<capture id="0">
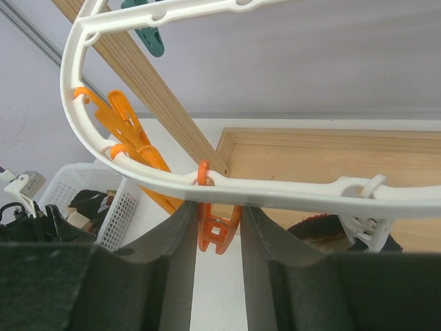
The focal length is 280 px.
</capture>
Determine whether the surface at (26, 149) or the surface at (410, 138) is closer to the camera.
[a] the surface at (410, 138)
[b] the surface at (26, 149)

[a]

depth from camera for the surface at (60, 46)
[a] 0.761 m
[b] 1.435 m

[a]

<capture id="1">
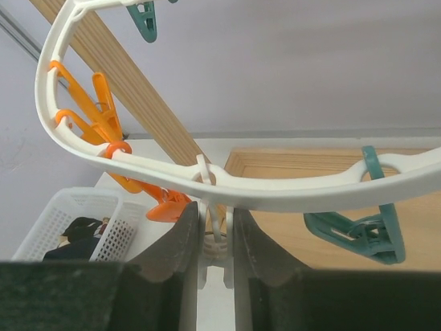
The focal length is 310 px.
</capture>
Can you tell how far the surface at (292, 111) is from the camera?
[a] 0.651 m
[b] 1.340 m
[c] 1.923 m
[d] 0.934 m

[a]

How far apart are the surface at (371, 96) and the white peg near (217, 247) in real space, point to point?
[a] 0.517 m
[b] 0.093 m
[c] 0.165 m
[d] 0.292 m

[a]

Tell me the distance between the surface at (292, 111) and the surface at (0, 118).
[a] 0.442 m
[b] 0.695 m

[b]

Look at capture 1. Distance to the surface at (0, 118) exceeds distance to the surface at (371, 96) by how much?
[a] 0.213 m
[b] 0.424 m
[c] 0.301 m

[a]

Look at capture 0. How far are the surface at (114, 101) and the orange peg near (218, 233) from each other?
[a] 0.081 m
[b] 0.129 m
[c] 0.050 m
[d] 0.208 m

[b]

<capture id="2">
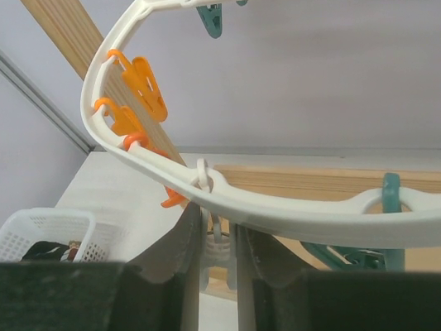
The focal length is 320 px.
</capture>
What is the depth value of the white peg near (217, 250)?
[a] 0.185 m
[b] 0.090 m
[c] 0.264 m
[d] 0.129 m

[d]

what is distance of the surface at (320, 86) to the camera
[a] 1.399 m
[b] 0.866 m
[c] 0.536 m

[c]

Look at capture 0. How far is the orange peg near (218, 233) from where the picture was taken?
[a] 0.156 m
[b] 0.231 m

[a]

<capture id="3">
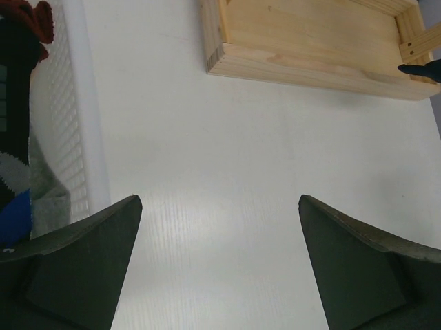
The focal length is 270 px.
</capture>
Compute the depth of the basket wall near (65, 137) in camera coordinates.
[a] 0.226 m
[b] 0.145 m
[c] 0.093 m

[a]

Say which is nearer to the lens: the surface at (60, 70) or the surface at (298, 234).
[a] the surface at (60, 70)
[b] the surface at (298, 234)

[a]

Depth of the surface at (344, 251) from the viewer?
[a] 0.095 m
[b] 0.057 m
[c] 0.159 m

[a]

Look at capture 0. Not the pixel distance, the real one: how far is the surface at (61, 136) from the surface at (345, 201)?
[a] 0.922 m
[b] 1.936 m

[a]

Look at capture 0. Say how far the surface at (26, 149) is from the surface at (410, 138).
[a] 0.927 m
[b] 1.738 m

[a]

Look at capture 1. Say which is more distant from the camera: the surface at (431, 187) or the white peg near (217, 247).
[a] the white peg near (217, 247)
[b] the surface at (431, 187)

[a]

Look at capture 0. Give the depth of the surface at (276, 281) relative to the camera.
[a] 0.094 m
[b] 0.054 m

[b]

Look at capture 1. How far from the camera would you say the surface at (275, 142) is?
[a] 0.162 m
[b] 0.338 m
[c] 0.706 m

[c]

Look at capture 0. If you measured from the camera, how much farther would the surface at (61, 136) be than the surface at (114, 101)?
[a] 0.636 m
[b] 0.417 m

[a]

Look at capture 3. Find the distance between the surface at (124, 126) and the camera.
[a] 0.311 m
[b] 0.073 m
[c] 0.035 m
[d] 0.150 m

[a]

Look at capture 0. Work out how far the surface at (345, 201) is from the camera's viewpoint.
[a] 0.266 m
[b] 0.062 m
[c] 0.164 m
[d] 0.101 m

[d]

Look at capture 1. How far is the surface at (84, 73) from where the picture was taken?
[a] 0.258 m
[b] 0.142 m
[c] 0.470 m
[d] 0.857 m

[d]

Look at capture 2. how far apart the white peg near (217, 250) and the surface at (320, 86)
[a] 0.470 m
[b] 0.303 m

[a]

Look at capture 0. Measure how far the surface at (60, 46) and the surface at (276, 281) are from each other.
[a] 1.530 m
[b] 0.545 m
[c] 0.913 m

[c]

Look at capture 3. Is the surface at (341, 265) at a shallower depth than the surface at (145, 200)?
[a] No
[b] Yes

[b]

